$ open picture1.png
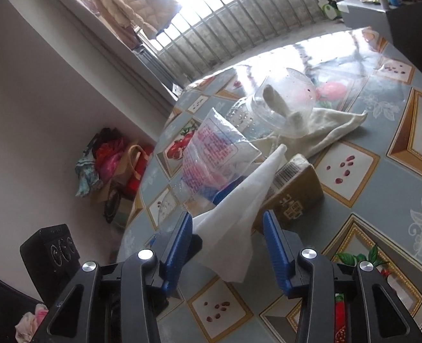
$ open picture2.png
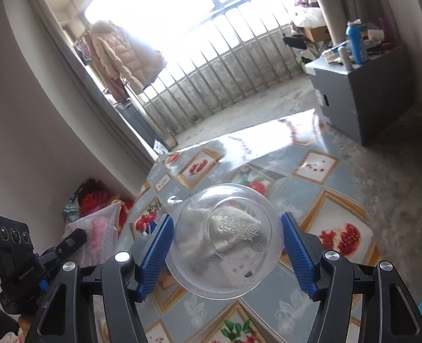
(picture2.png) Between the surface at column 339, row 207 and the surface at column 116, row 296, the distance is 282 millimeters.
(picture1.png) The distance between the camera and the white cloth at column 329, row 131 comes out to 202 millimeters.
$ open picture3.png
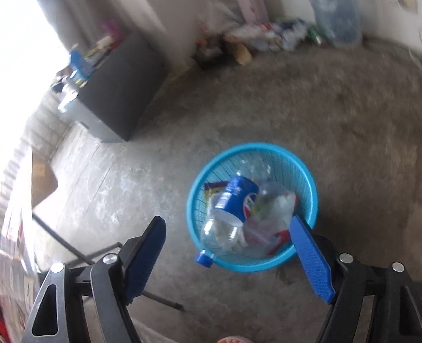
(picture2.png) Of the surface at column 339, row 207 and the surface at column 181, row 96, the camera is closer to the surface at column 339, row 207.
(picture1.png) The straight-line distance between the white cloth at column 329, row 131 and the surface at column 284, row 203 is 117 millimeters.
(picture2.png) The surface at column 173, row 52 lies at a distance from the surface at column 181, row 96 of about 559 millimeters.
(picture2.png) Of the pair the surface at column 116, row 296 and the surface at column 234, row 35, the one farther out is the surface at column 234, row 35.
